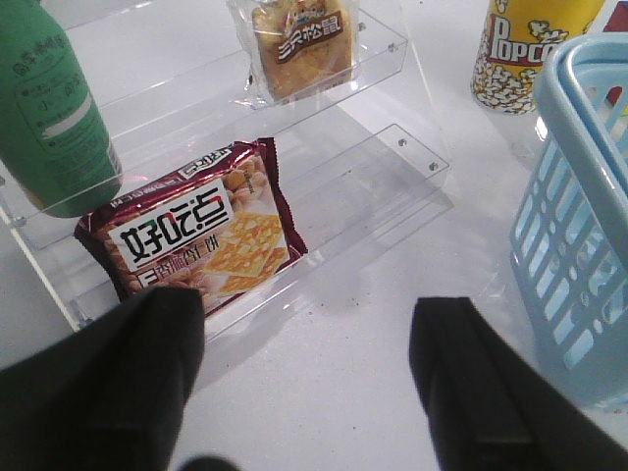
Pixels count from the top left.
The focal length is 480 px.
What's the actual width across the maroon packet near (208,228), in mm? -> 136
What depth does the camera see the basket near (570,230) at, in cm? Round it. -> 32
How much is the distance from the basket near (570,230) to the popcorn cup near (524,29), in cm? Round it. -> 25
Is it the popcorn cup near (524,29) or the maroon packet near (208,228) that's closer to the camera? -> maroon packet
